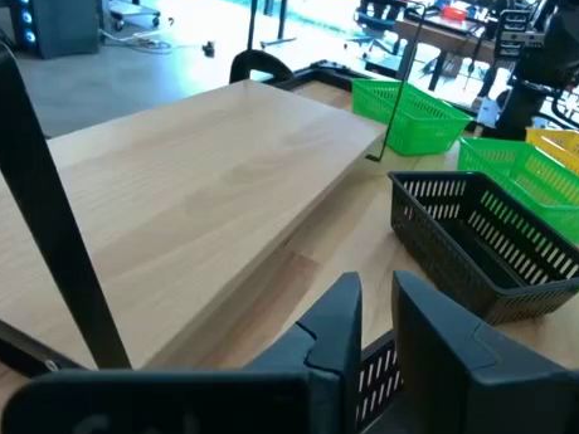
Distance from camera to the point at (195, 39): does it exceed 400 cm?
no
Distance from camera to the point at (442, 352): does it exceed 10 cm?
no
Distance from camera to the point at (233, 313): does it exceed 51 cm?
no
Distance from camera to the point at (404, 156): does it exceed 100 cm?
no
Distance from camera to the point at (350, 185): does it exceed 20 cm?
yes
